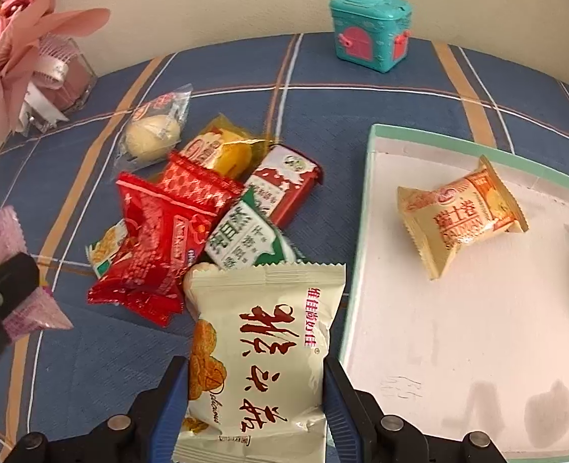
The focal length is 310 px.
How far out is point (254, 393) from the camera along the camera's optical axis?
0.097m

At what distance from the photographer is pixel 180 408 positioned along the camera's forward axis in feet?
0.278

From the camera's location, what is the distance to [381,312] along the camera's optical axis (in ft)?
0.618

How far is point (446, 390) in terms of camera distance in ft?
0.516

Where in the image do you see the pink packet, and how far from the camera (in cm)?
(9, 249), 9.1 cm

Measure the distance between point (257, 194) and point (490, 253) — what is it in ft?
0.590

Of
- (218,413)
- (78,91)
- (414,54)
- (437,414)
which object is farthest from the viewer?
(78,91)

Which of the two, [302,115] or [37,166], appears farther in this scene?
[37,166]

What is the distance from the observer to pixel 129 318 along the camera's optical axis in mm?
211

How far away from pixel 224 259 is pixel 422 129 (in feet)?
0.701

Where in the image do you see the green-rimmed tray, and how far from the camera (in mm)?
(361,249), 183 mm

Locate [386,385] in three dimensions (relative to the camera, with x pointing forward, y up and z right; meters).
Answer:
(0.166, -0.091, 0.065)

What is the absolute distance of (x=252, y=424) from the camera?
0.308 feet

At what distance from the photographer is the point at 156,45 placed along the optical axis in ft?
1.443

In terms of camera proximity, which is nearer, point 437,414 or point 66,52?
point 437,414

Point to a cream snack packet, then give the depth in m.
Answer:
[261, 360], 0.101 m

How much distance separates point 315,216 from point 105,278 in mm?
152

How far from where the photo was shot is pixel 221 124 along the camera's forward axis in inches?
9.52

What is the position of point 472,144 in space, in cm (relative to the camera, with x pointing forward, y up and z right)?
(21.5, 7.7, 15.4)

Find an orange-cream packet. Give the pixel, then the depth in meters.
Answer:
(462, 219), 0.172 meters

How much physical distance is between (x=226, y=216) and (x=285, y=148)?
2.93 inches
